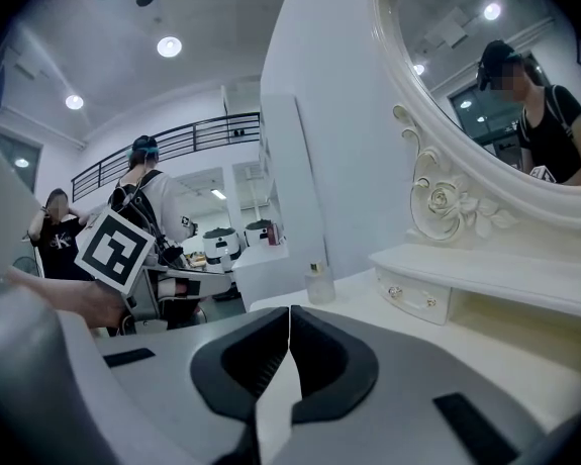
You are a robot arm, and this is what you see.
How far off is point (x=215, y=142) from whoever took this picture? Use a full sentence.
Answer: In camera coordinates, point (x=215, y=142) has a depth of 284.2 centimetres.
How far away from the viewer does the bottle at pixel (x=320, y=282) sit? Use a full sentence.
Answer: Along the camera's viewing axis, the bottle at pixel (x=320, y=282) is 33.3 centimetres out.
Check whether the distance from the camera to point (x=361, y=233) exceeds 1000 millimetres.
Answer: Nope
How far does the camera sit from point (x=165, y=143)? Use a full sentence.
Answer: Point (x=165, y=143) is at a depth of 262.9 centimetres.
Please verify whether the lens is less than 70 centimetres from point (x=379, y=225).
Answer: Yep
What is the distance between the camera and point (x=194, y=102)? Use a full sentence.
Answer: Point (x=194, y=102) is at a depth of 274.9 centimetres.
